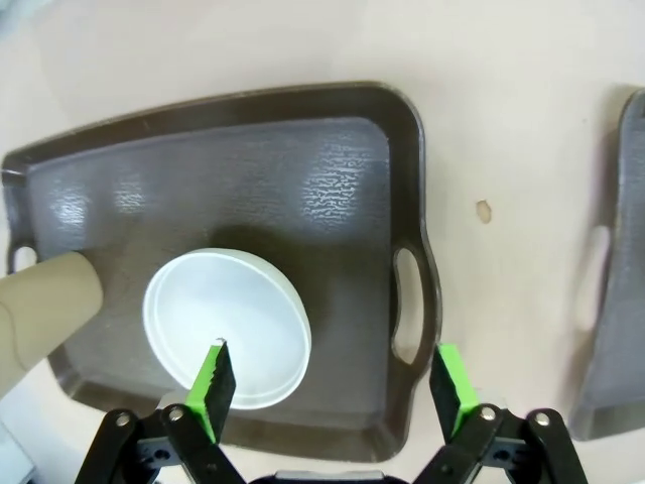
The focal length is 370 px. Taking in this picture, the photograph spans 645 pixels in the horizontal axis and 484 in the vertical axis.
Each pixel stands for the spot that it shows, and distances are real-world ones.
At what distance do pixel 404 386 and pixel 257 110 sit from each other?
8.61 inches

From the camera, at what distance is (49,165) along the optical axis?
0.893 ft

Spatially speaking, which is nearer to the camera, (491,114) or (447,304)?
(491,114)

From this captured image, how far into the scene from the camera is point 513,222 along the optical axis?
0.22 meters

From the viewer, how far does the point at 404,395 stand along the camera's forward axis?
25.6 cm

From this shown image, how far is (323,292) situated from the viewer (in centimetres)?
25.8

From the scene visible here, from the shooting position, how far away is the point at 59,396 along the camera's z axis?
0.39m

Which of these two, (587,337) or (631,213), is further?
(587,337)

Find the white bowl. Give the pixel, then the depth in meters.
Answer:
[227, 327], 0.270 meters

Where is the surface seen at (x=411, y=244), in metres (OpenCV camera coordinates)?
(0.054, -0.003, 0.220)

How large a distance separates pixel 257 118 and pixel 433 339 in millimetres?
179

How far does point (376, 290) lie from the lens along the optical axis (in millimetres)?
251

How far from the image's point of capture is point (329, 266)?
251 mm

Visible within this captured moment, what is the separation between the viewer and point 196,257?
0.687ft

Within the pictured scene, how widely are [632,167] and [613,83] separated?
61mm

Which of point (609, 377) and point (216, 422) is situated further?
point (609, 377)

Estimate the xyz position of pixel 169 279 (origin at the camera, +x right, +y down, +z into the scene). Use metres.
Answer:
(-0.102, 0.021, 0.228)

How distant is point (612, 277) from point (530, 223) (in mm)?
86
